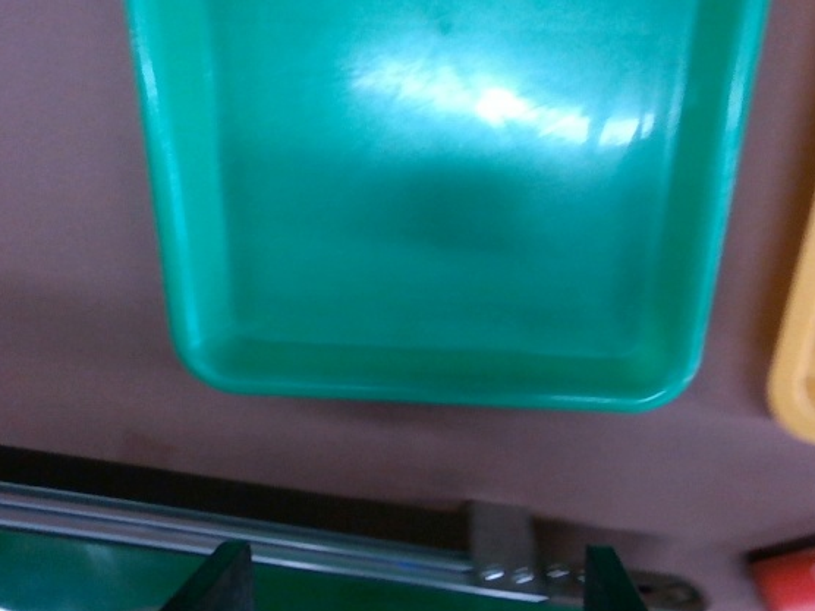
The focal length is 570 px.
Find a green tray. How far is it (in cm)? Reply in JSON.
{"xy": [439, 201], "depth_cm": 26.9}
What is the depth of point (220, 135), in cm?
26.0
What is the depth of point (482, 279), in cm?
28.1
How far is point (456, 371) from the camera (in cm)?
28.5
